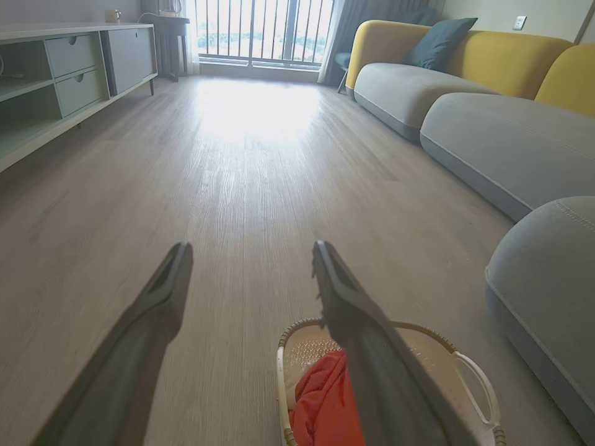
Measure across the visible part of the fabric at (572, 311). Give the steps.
Real span ≈ 40.1 cm
Edges: (572, 197), (572, 424)
Span in the image = 424 − 197 = 227 px
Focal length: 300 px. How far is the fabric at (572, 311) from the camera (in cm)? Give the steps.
Depth = focal length × real span / span in the image = 300 × 40.1 / 227 = 53.0 cm
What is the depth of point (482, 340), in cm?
68.1
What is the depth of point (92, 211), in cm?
102.0
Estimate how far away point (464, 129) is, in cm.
131.1
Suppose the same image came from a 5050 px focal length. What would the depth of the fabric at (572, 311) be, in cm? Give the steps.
Depth = focal length × real span / span in the image = 5050 × 40.1 / 227 = 892.1 cm
